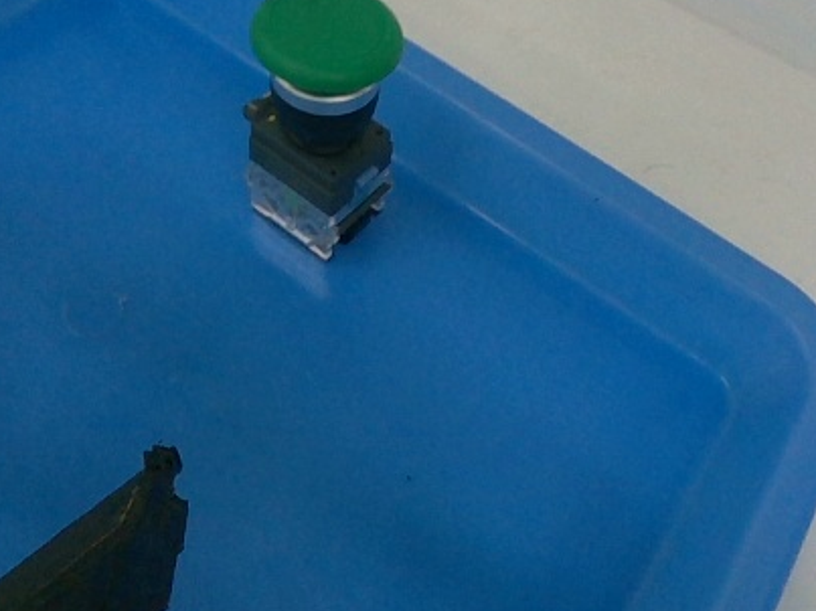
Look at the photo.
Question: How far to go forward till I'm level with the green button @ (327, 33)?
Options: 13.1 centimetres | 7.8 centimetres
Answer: 13.1 centimetres

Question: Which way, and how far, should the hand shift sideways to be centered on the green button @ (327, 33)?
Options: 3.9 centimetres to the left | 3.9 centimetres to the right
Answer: 3.9 centimetres to the left

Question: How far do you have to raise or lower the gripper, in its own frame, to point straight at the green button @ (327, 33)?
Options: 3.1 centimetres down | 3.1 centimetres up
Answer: 3.1 centimetres up

